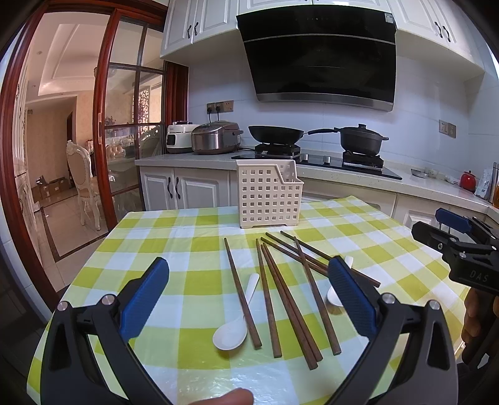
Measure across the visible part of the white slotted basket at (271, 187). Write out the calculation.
True span ≈ 14.2 cm
Edges: (238, 194), (301, 191)
Apparent span = √((301 − 238)² + (194 − 191)²) = 63 px
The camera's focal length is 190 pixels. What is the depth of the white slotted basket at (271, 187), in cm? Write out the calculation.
Distance from the camera = focal length × true span / apparent span = 190 × 14.2 / 63 = 42.8 cm
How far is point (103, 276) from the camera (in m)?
0.249
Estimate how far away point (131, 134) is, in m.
1.236
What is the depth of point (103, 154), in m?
1.002
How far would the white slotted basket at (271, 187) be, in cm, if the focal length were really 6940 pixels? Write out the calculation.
Distance from the camera = focal length × true span / apparent span = 6940 × 14.2 / 63 = 1564.3 cm
